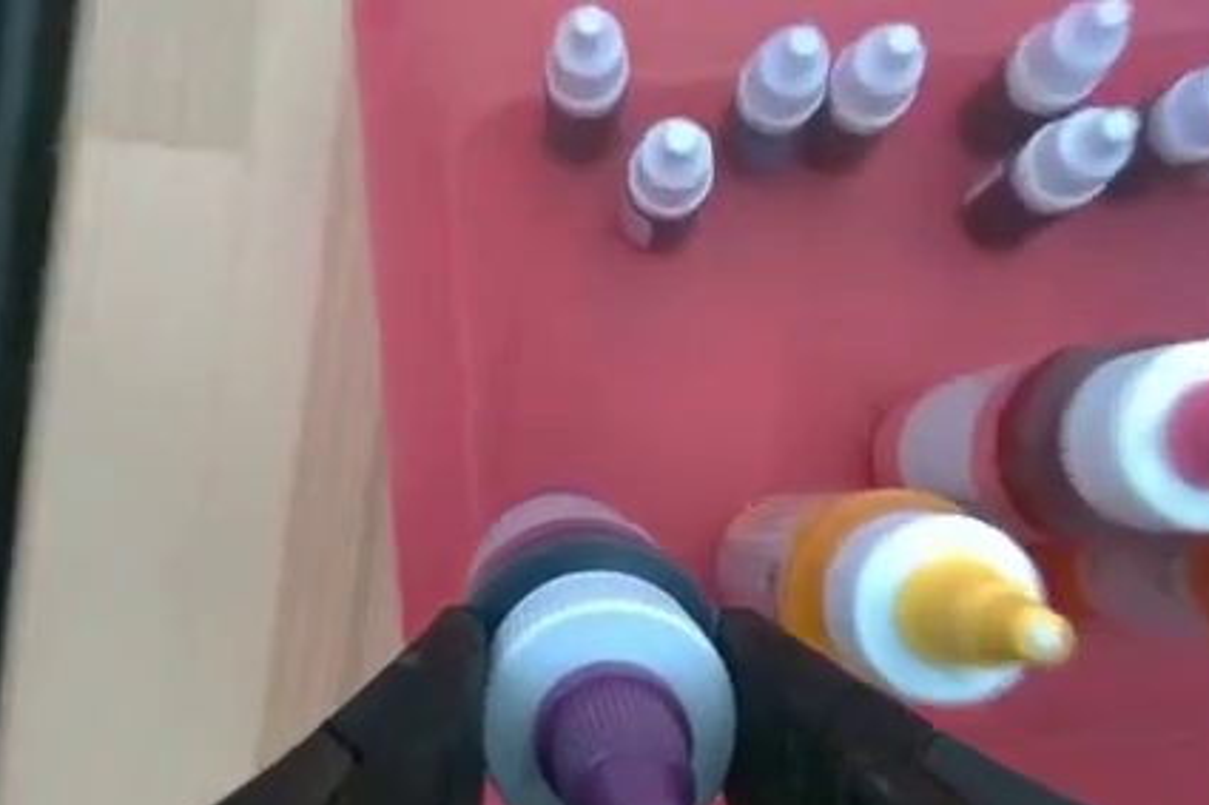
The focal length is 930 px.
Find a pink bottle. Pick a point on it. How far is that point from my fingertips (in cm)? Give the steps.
Where the fingertips would meet: at (610, 667), depth ≈ 10.9 cm
Pink bottle: at (1190, 430), depth ≈ 12.8 cm
Forward = object depth − fingertip depth = 12.8 − 10.9 = 1.9 cm
Right of the fingertips ≈ 8.3 cm
Down from the fingertips ≈ -3.0 cm
Distance = √(forward² + right² + down²) = √(1.9² + 8.3² + (-3.0)²) = 9.0 cm
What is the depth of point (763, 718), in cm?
8.4
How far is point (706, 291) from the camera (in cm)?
22.6
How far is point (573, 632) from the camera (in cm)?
9.2
